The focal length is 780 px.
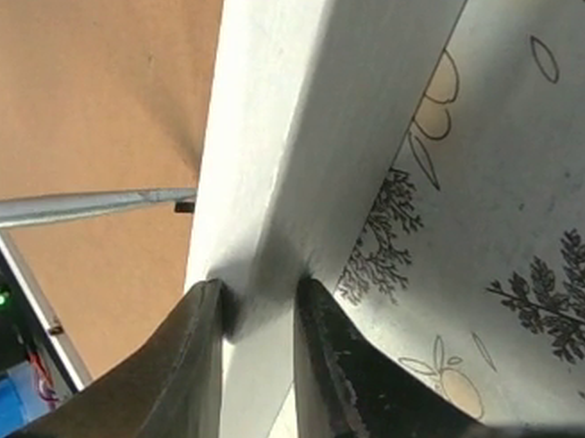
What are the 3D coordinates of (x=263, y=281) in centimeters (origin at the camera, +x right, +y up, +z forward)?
(-0.5, -1.1, 13.4)

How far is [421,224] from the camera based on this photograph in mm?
128

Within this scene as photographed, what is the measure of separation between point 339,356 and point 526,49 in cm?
4.5

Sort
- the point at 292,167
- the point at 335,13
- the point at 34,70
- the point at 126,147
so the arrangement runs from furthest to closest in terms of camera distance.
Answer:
the point at 34,70
the point at 126,147
the point at 292,167
the point at 335,13

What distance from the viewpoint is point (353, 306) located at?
0.159m

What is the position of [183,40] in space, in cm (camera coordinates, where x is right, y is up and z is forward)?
(-2.4, 4.0, 16.9)

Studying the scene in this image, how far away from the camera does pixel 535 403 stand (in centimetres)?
12.3

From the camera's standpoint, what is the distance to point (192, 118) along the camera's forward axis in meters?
0.181

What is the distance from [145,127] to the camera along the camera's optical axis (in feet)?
0.684

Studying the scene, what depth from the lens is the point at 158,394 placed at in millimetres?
88

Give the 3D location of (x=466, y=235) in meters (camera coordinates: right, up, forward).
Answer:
(0.027, -0.002, 0.120)

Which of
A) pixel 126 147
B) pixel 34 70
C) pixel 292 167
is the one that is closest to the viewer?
pixel 292 167

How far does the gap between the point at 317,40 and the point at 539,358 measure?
6.0 cm

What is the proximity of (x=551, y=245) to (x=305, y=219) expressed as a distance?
39 millimetres

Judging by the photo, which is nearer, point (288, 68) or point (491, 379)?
point (288, 68)

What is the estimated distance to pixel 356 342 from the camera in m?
0.107

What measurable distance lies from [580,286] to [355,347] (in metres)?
0.031

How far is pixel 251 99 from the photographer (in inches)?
4.17

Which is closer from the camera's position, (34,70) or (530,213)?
(530,213)

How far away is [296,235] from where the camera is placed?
127mm

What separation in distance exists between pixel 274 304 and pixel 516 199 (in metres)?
0.054

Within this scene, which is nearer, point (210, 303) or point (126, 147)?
point (210, 303)

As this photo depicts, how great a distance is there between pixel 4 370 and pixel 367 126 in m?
0.491
